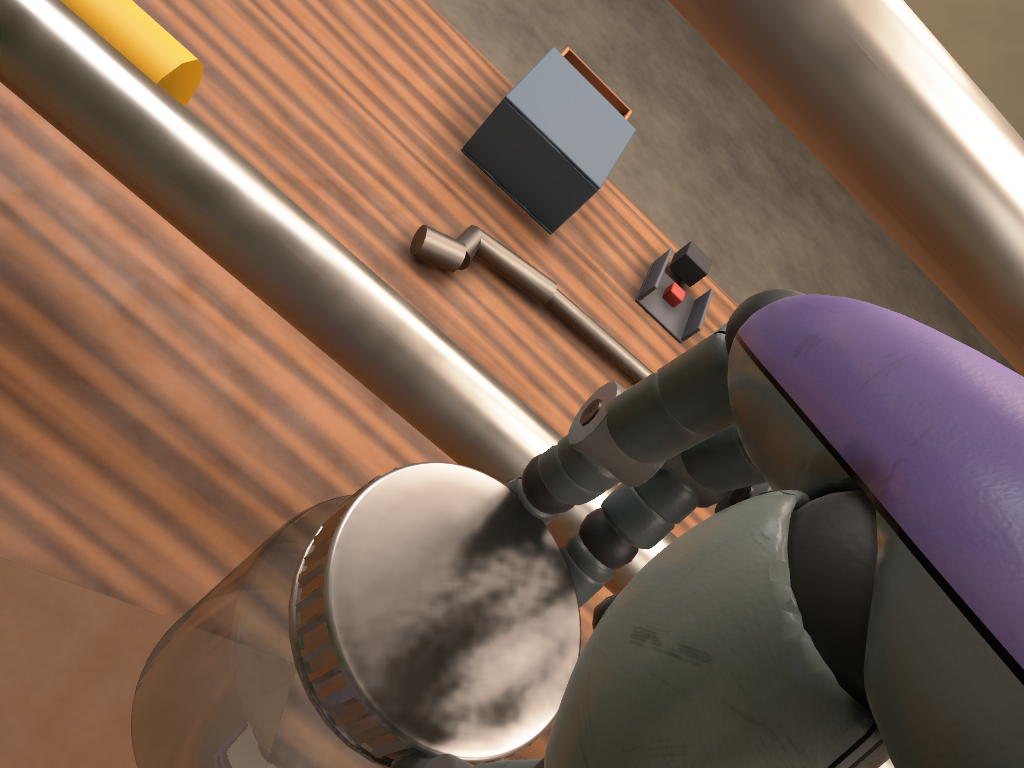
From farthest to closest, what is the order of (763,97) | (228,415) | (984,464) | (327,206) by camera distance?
(327,206), (228,415), (763,97), (984,464)

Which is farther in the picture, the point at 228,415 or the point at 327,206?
the point at 327,206

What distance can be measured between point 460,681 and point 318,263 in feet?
1.203

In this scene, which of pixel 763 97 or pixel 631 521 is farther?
pixel 763 97

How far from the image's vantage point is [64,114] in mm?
451

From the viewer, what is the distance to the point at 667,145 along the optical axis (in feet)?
9.993

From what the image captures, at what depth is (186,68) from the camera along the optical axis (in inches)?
19.24

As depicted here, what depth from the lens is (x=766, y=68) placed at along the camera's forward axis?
309 millimetres

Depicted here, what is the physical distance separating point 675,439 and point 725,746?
0.243 ft

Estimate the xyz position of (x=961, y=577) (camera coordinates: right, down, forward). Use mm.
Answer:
(36, 15, 64)

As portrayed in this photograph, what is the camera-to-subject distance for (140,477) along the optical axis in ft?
1.767

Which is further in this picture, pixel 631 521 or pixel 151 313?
pixel 151 313

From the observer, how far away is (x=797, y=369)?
101 millimetres

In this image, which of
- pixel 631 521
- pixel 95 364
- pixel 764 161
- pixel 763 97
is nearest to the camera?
pixel 631 521

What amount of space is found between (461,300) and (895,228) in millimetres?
510

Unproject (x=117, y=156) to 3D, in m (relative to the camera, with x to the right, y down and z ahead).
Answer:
(-0.222, -0.128, 0.457)

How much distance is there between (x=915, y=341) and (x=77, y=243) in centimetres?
62.0

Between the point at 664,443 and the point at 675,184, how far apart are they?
2940 millimetres

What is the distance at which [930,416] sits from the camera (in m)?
0.080

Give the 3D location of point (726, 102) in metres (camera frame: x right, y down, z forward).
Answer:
(0.948, -1.244, 3.583)

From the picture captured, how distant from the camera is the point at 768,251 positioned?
123.75 inches

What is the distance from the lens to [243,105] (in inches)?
29.41

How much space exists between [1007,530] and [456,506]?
118 mm
